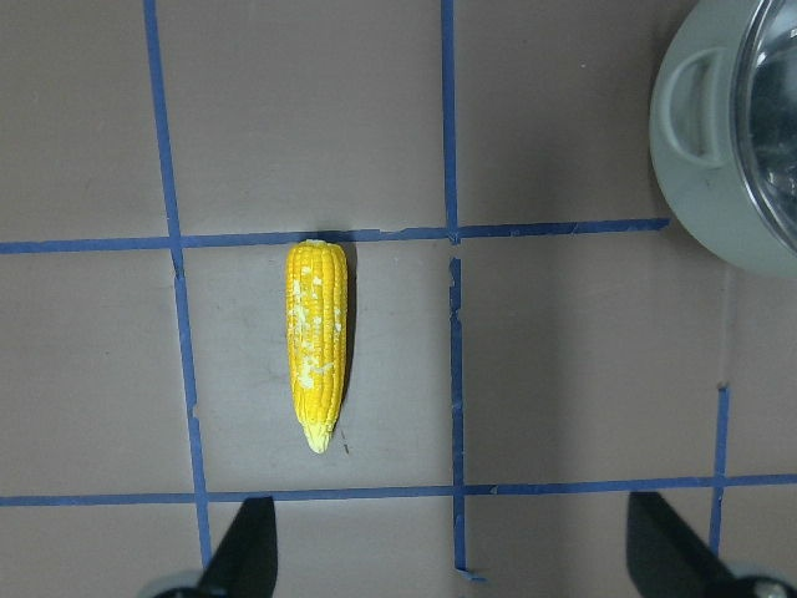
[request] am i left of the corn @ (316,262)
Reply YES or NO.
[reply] NO.
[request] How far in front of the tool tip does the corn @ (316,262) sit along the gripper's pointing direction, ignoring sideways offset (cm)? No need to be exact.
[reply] Roughly 30 centimeters.
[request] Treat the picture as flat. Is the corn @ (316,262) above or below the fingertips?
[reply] Above.
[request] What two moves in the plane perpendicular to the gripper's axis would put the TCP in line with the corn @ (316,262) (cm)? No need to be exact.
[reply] 8 centimeters to the left, 5 centimeters up.
